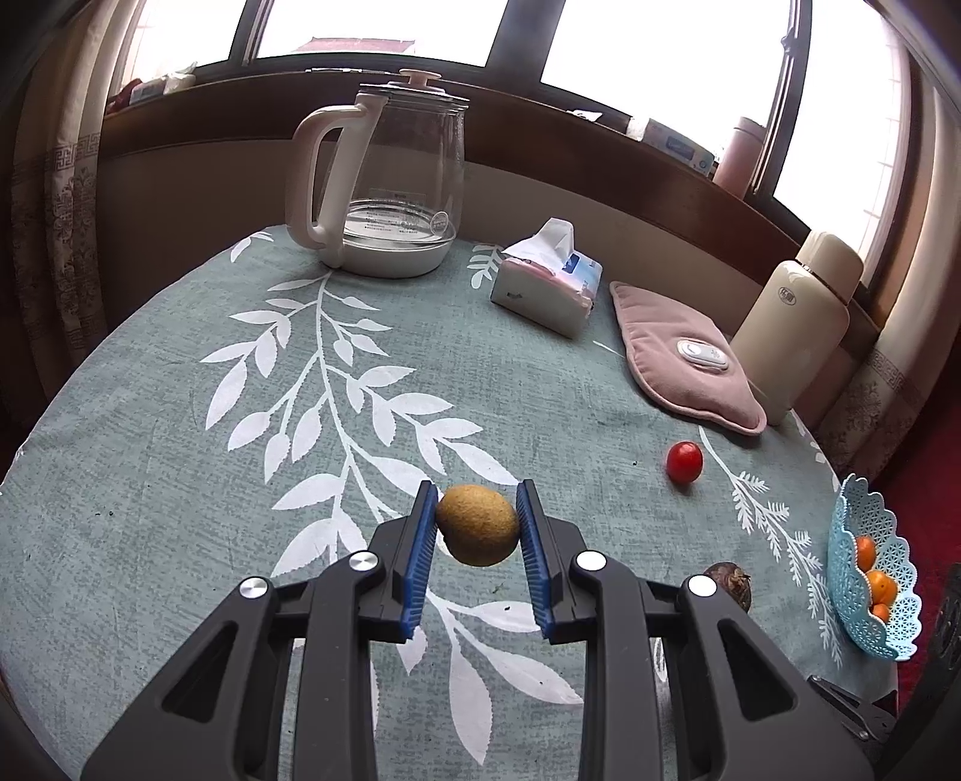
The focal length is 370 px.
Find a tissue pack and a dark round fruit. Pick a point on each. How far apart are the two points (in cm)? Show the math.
Tissue pack: at (548, 283), depth: about 32.1 cm
Dark round fruit: at (728, 576), depth: about 15.6 cm
Difference in the image plane: about 22.0 cm
Depth difference = 32.1 - 15.6 = 16.5 cm
Straight-line distance = sqrt(difference in the image plane^2 + depth difference^2) = sqrt(22.0^2 + 16.5^2) = 27.5 cm
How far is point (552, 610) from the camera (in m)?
0.069
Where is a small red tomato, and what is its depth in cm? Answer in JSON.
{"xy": [685, 459], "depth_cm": 22.5}
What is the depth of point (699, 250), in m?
0.490
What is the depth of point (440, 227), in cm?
33.0
